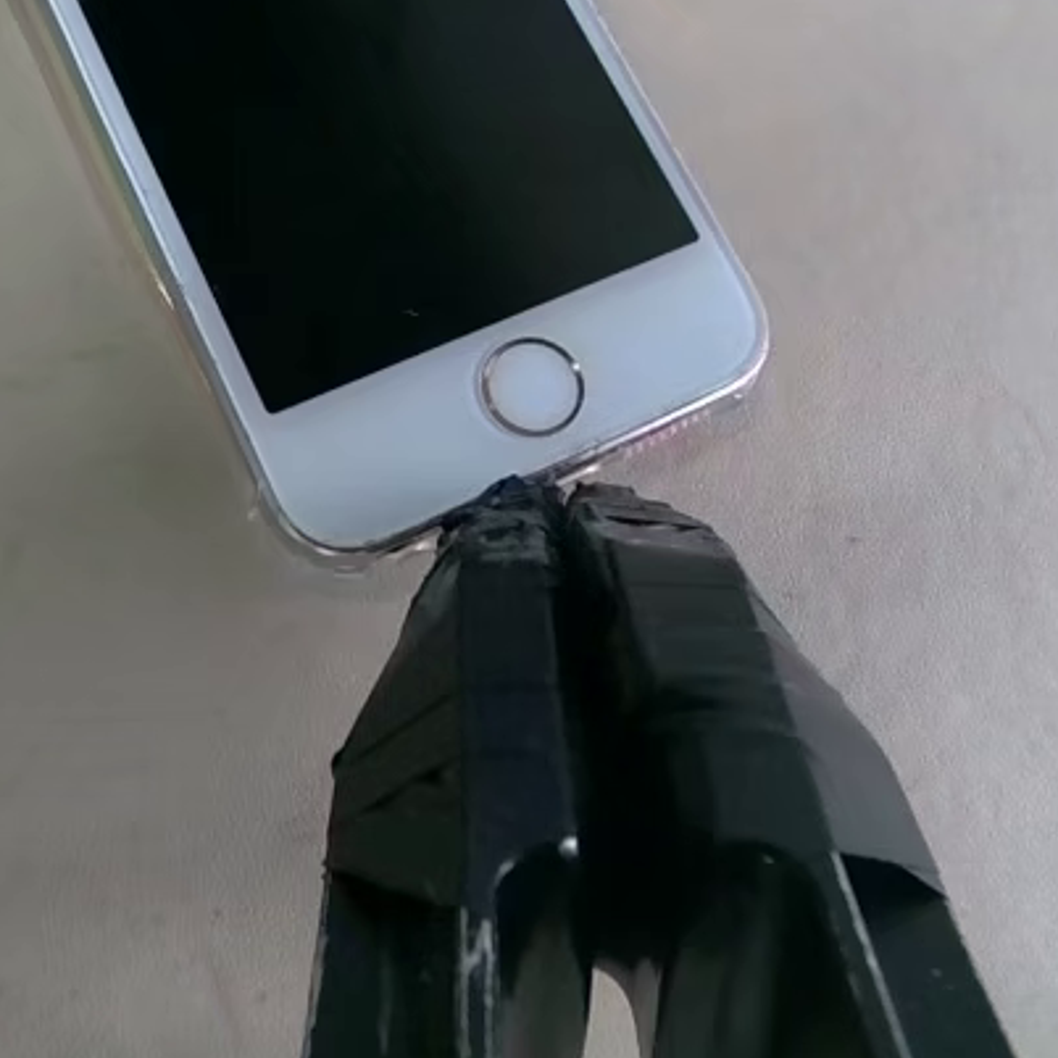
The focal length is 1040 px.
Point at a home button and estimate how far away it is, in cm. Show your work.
Pixel: (532, 377)
Endpoints: (480, 386), (582, 386)
Size in pixels = 582 - 480 = 102 px
True size ~ 1.1 cm
Depth = focal length * true size / size in pixels = 1040 * 1.1 / 102 = 11.2 cm
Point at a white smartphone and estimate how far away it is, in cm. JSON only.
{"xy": [446, 269], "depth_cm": 11.0}
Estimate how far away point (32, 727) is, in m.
0.104
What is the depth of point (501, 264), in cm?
11.2
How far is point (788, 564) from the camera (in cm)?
11.7
